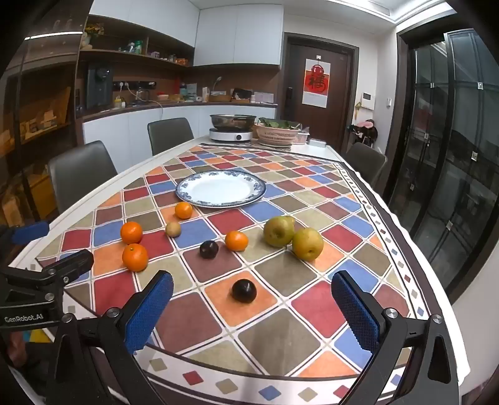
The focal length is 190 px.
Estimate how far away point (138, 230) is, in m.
0.275
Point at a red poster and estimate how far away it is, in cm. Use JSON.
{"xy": [317, 83], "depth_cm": 198.4}
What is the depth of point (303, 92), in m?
2.090
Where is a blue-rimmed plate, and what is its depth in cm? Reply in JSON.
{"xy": [200, 184], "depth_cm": 48.6}
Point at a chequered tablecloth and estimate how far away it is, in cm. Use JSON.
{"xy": [281, 340], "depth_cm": 17.4}
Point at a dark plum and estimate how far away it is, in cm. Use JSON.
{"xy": [244, 290], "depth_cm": 20.7}
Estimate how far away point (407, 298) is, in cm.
20.8
